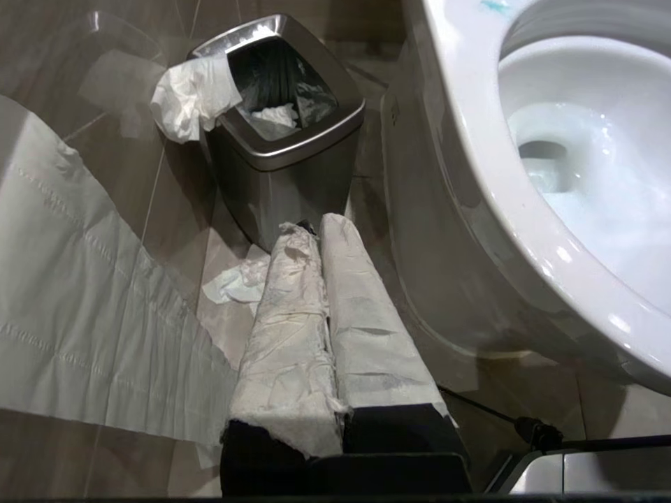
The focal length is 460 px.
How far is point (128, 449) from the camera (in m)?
0.531
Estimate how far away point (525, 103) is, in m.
0.595
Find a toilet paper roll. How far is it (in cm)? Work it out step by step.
Position in the image: (7, 306)
Edge pixels: (12, 409), (56, 135)
Size in the image = √((56 − 12)² + (409 − 135)²) = 278 px
Physical size ≈ 10.5 cm
Depth = focal length × physical size ÷ size in the image = 460 × 10.5 ÷ 278 = 17.4 cm
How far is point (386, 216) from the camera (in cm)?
87.0
